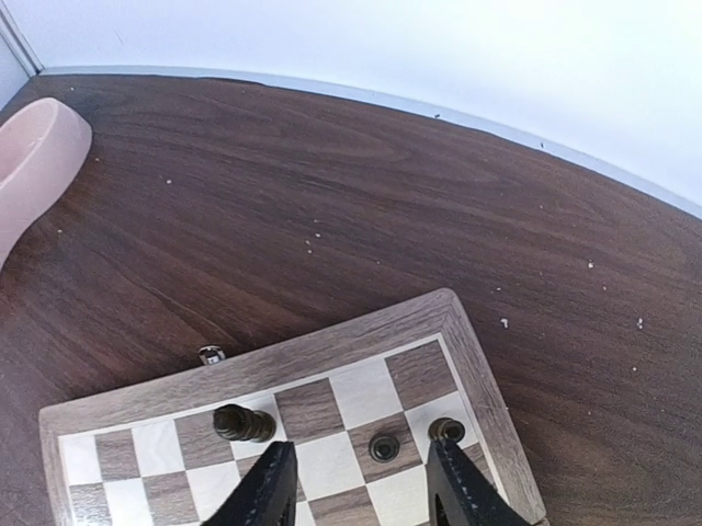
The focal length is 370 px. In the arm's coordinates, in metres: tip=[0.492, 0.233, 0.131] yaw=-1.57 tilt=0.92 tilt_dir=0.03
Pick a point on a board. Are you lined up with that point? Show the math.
Board: at (393, 369)
Where the gripper would land, going straight down: (368, 454)
Gap right in the image ≈ 0.013 m
Gap up in the image ≈ 0.044 m
Image right, in the arm's axes = (cos(yaw), sin(yaw)) = (cos(-1.57), sin(-1.57)) = (0.001, -1.000)
Image up, in the arm's axes = (-sin(yaw), cos(yaw)) = (1.000, 0.001)
Move = gap right × image right + gap up × image up = 0.013 × (0.001, -1.000) + 0.044 × (1.000, 0.001) = (0.044, -0.013) m
New position = tip + move = (0.492, 0.233) + (0.044, -0.013) = (0.536, 0.220) m
Length of the move = √(0.044² + (-0.013)²) = 0.046 m
Lined up (within 0.02 m)? 0.046 ≥ 0.02, so no
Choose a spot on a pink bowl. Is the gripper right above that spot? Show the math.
Pink bowl: at (45, 139)
Where the gripper would land, going straight down: (368, 454)
Gap right in the image ≈ -0.302 m
Gap up in the image ≈ 0.233 m
Image right, in the arm's axes = (cos(yaw), sin(yaw)) = (cos(-1.57), sin(-1.57)) = (0.001, -1.000)
Image up, in the arm's axes = (-sin(yaw), cos(yaw)) = (1.000, 0.001)
Move = gap right × image right + gap up × image up = -0.302 × (0.001, -1.000) + 0.233 × (1.000, 0.001) = (0.233, 0.302) m
New position = tip + move = (0.492, 0.233) + (0.233, 0.302) = (0.725, 0.535) m
Length of the move = √(0.233² + 0.302²) = 0.381 m
Lined up (within 0.02 m)? 0.381 ≥ 0.02, so no
